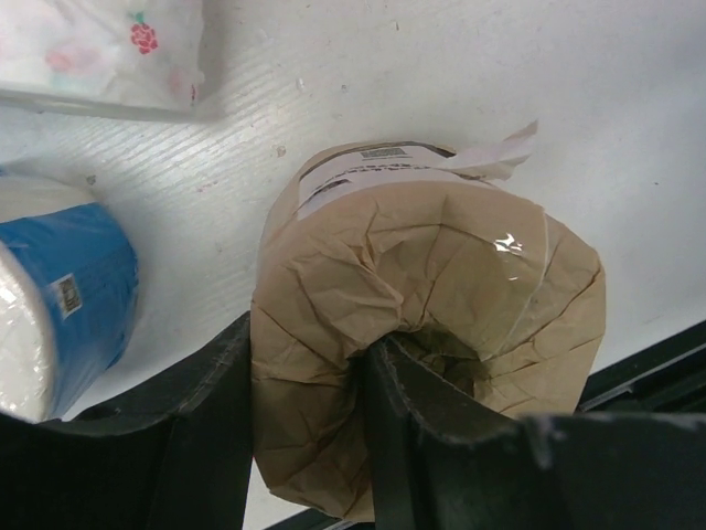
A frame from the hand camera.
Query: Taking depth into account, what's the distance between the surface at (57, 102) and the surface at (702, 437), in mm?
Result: 170 millimeters
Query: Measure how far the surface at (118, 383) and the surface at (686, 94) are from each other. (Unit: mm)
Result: 339 millimeters
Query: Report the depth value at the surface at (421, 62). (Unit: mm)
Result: 236 millimeters
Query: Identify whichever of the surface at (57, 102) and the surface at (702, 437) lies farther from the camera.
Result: the surface at (57, 102)
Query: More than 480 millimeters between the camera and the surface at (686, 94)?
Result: no
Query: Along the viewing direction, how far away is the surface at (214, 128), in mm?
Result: 230 millimeters
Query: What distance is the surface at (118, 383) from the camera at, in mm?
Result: 252 millimeters
